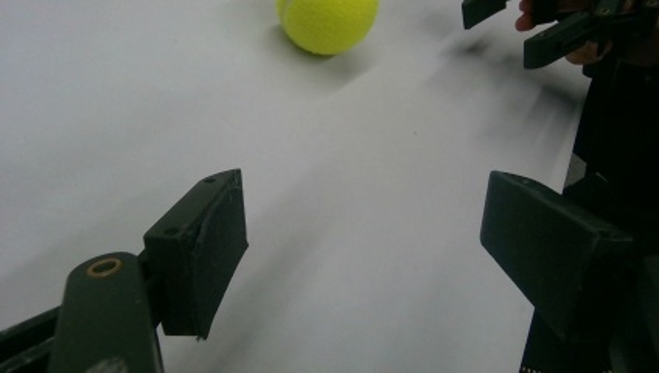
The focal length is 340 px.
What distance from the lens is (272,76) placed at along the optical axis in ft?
0.70

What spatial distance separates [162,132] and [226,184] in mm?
104

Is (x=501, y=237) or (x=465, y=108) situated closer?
(x=501, y=237)

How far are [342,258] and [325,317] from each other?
2.9cm

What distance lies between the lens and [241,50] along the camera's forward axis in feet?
0.71

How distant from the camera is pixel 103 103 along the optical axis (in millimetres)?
167

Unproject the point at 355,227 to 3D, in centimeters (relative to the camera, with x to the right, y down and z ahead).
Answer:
(1.3, 2.1, 17.7)

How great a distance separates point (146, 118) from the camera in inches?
6.70

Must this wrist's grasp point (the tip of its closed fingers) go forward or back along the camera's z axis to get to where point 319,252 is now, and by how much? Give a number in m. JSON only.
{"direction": "forward", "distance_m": 0.052}

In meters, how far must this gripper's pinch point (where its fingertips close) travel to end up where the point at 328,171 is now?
0.08

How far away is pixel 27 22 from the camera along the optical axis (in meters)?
0.18

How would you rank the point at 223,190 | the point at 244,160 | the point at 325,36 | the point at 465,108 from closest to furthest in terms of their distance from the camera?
1. the point at 223,190
2. the point at 244,160
3. the point at 325,36
4. the point at 465,108

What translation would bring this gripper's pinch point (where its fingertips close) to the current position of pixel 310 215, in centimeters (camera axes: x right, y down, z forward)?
(-2.0, 1.3, 6.1)

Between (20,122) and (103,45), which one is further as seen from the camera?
(103,45)

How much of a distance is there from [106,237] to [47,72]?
9.6 cm

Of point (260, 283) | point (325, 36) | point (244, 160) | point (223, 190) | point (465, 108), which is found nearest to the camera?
point (223, 190)

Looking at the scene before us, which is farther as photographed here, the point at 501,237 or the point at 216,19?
the point at 216,19

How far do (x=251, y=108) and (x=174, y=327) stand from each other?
14.8 cm

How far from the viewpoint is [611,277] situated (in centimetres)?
6.7

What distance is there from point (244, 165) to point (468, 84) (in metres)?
0.21

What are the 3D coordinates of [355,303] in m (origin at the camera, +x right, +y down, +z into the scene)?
(0.012, 0.054, 0.156)

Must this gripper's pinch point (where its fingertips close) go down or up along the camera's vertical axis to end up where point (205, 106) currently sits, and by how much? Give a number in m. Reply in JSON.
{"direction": "up", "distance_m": 0.046}

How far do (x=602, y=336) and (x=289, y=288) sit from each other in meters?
0.11

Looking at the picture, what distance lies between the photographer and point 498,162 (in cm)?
24.6

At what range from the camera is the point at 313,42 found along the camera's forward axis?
212 mm

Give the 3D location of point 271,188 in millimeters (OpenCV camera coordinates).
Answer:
(-30, 1, 173)

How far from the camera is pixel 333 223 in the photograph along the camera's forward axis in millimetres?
174
